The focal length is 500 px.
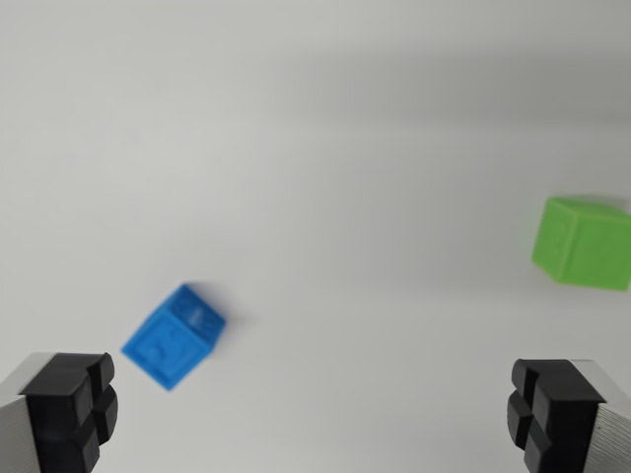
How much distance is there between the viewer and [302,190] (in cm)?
41.9

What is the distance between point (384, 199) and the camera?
0.42 m

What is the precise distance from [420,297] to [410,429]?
0.442ft

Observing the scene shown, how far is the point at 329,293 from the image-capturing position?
443 millimetres

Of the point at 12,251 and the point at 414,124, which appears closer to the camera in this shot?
the point at 414,124

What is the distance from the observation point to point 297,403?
474 millimetres

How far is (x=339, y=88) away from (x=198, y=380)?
294 millimetres

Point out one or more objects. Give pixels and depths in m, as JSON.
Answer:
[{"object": "blue cube", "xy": [174, 336], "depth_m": 0.404}, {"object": "green cube", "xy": [584, 242], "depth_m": 0.370}]

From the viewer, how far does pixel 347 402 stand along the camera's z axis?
472 millimetres

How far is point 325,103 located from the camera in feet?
1.31

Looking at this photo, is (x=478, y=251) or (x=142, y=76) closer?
(x=142, y=76)

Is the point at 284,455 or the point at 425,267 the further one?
the point at 284,455

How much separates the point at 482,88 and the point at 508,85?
20 millimetres

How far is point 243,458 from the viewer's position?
1.616ft

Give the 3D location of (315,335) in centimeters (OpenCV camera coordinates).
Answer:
(-0.8, 8.9, 45.4)

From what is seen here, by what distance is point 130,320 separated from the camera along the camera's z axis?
45.6 centimetres

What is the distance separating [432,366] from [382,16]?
301 millimetres

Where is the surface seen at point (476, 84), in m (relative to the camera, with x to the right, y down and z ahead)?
(0.120, -0.120, 0.391)
